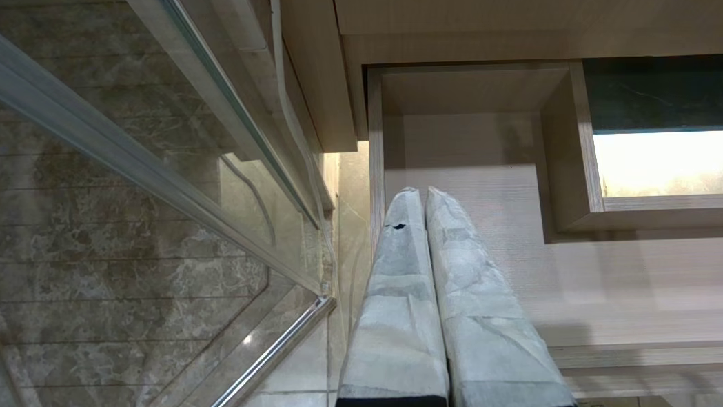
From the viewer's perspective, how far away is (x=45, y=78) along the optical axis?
0.639 ft

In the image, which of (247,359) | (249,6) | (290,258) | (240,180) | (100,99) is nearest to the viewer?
(100,99)

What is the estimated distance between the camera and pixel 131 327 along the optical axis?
873 mm

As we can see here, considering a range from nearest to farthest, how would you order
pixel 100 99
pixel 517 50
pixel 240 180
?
pixel 100 99 < pixel 240 180 < pixel 517 50

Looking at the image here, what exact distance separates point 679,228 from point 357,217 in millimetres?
571

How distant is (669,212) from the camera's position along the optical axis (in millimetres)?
542

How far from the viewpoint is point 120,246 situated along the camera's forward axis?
93.0 cm

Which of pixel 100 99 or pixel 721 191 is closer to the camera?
pixel 100 99

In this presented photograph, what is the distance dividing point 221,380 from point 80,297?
0.33 meters

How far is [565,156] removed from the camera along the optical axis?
1.967 ft

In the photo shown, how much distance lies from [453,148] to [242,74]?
367 mm

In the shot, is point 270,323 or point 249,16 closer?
point 249,16

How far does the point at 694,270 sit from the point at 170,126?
705mm

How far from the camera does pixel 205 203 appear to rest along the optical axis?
0.34 m

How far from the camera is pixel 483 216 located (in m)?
0.66

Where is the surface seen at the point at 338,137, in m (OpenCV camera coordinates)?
(-0.037, -0.103, 0.718)

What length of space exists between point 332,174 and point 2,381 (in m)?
0.72

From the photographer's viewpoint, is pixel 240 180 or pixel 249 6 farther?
pixel 240 180

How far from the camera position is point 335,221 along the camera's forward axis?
0.94 metres

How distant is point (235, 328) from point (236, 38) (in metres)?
0.62

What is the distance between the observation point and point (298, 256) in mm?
672

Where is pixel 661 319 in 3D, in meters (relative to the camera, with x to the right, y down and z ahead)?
(0.425, 0.165, 0.604)

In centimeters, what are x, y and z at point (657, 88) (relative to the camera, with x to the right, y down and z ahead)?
(49.7, -19.2, 73.3)
